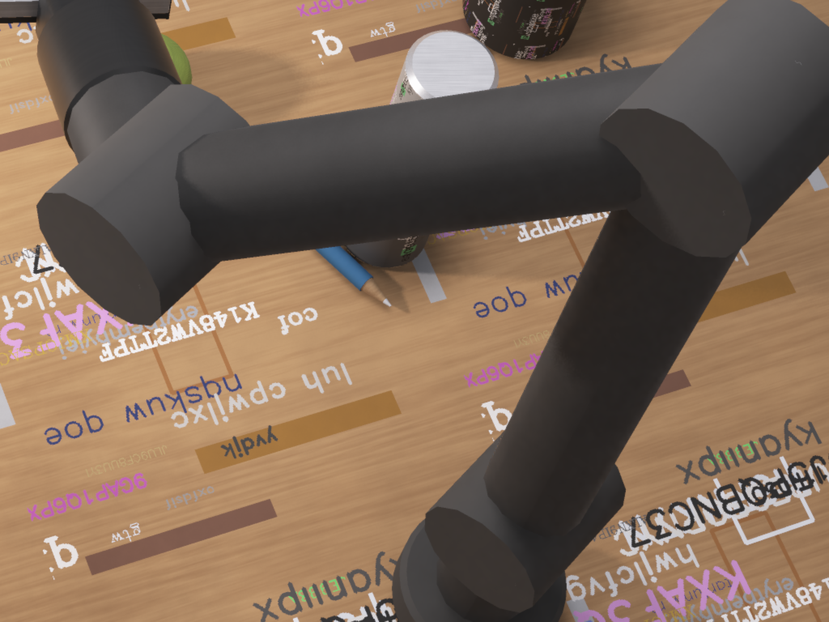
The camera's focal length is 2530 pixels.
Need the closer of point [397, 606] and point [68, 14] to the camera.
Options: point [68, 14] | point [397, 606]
point [68, 14]
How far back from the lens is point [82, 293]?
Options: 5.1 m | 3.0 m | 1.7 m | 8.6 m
1.7 m
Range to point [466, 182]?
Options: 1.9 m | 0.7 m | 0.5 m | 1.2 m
1.2 m
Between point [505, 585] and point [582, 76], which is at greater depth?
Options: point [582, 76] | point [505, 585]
point [505, 585]
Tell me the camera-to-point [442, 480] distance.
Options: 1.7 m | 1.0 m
1.7 m
